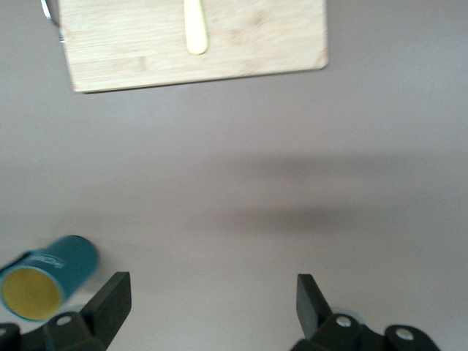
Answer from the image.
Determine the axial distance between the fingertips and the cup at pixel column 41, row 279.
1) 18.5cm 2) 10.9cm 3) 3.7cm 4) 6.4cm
1
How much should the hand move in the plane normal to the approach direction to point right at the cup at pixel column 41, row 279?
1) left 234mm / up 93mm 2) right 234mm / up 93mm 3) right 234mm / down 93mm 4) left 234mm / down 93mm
4
